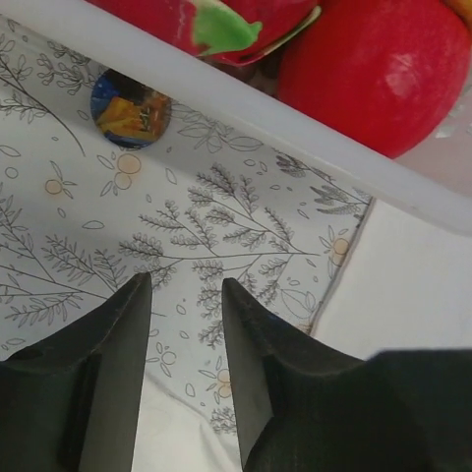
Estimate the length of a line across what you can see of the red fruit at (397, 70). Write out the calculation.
Actual size ≈ 6.6 cm
Opposite edges: (311, 25), (456, 101)
Apparent size = √((456 - 311)² + (101 - 25)²) = 164 px
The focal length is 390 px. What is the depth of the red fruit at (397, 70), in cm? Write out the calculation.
Depth = focal length · actual size / apparent size = 390 · 6.6 / 164 = 15.7 cm
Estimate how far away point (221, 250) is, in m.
0.226
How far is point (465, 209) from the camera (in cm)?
13.2
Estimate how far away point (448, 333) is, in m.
0.257
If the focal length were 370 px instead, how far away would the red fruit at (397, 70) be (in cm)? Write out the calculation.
Depth = focal length · actual size / apparent size = 370 · 6.6 / 164 = 14.9 cm
